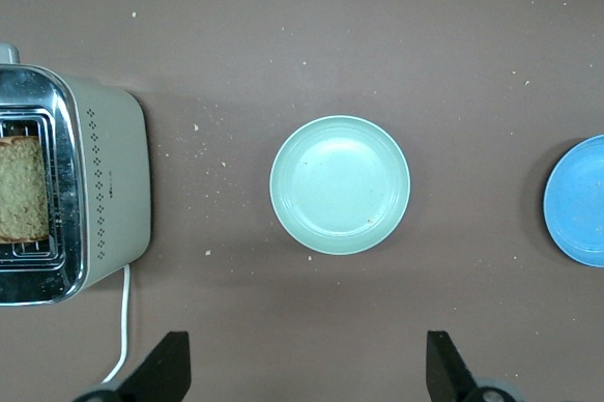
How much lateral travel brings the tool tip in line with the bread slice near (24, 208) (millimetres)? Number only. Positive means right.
-301
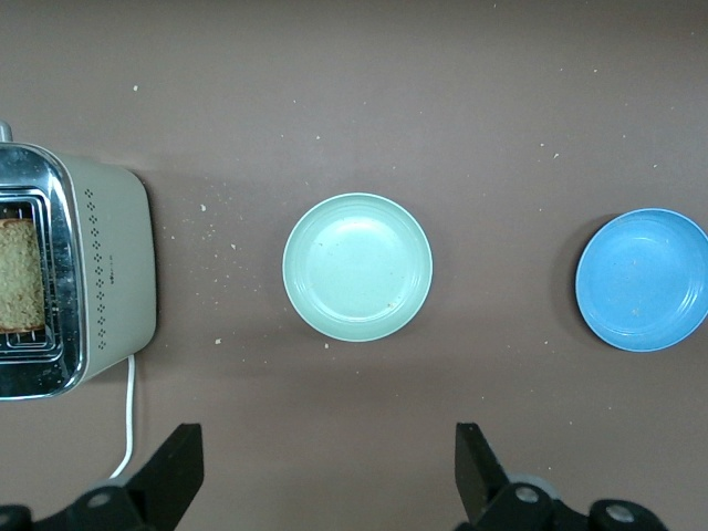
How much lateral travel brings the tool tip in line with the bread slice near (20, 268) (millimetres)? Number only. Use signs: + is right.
-306
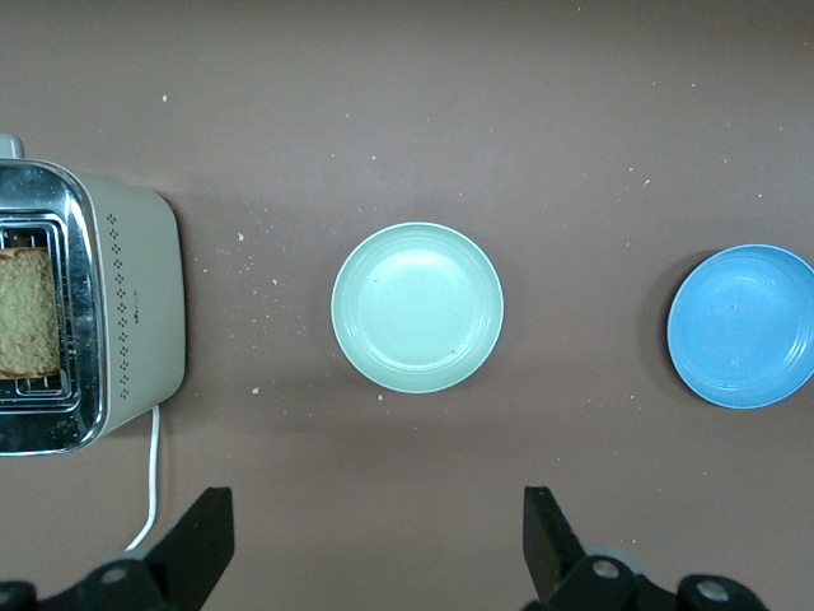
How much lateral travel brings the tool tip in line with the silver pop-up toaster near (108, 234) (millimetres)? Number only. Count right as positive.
-252
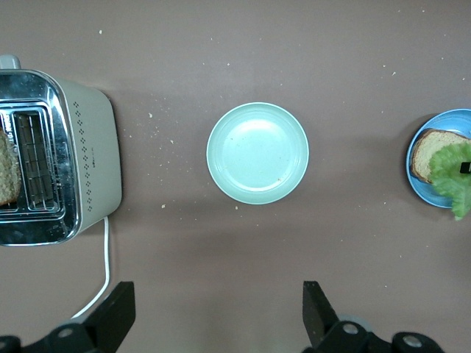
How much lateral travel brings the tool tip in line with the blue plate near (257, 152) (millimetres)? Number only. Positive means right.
49
